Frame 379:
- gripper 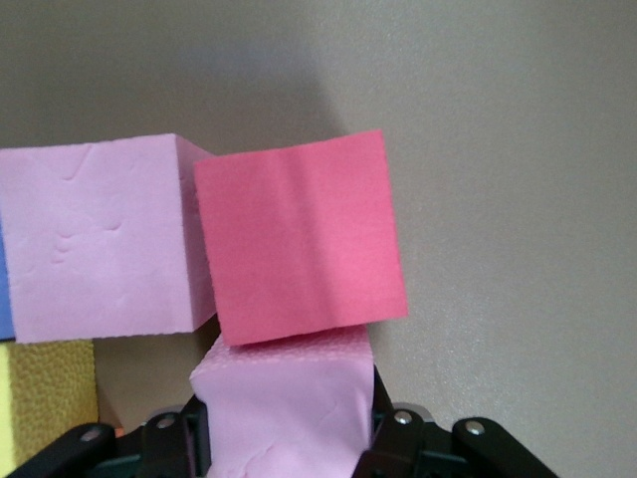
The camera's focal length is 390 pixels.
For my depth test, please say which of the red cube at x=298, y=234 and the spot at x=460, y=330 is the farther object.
the spot at x=460, y=330

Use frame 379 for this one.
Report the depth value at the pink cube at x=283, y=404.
11.9 cm

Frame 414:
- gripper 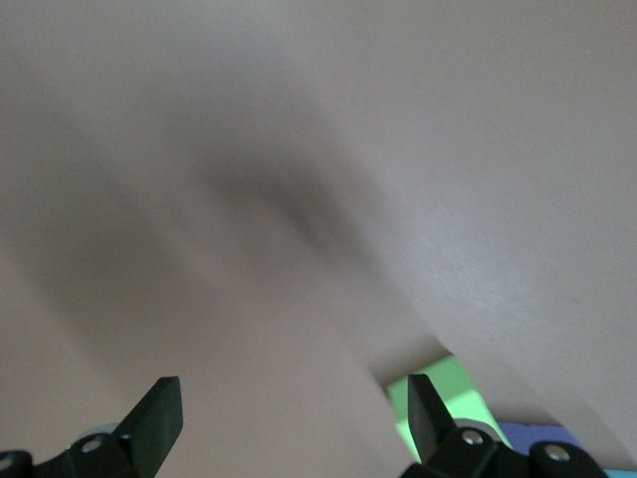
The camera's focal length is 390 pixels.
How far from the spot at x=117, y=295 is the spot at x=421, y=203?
26.8 cm

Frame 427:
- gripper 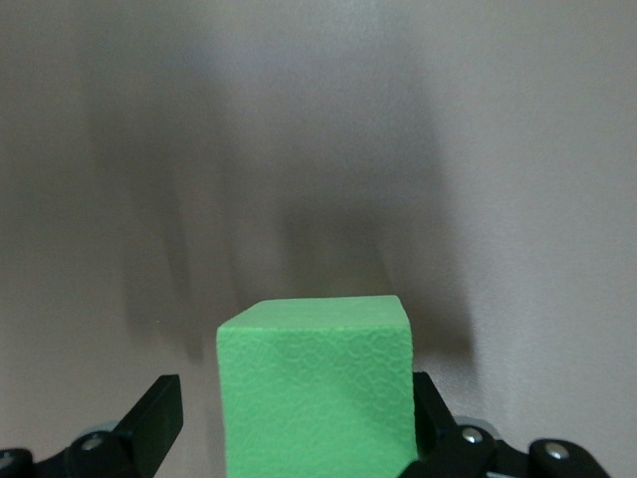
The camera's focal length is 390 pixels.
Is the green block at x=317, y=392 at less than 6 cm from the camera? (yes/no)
no

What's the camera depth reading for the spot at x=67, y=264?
18.4 cm

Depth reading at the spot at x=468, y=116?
16.0 cm

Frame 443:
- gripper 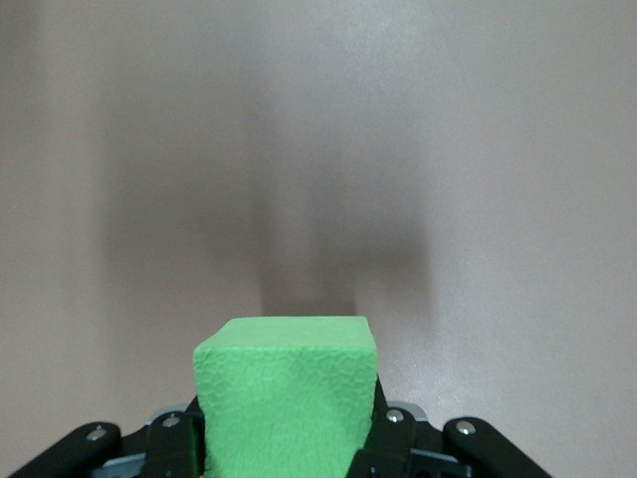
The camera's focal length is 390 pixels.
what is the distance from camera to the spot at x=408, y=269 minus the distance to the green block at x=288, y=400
12.7 cm

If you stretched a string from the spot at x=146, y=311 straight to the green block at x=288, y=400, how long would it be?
18.8 cm

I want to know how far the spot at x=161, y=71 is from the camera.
28.6 cm

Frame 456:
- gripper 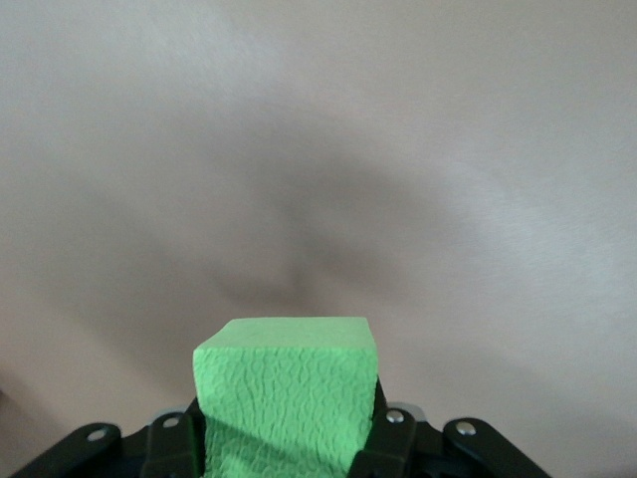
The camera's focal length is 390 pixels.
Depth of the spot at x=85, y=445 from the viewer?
10.0 cm

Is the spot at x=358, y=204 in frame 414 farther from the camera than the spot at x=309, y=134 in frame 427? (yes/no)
yes

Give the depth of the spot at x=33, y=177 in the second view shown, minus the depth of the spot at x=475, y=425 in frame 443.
22.7 cm

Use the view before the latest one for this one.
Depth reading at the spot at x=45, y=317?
28.0 cm

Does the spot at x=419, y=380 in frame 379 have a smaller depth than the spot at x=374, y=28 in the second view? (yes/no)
yes

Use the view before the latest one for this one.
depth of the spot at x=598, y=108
23.7 cm

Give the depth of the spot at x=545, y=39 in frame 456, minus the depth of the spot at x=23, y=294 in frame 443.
-4.1 cm

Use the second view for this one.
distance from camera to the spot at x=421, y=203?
29.9 cm

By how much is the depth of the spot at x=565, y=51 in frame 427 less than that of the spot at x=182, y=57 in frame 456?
15.7 cm

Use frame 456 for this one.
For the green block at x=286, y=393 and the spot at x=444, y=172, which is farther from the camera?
the spot at x=444, y=172

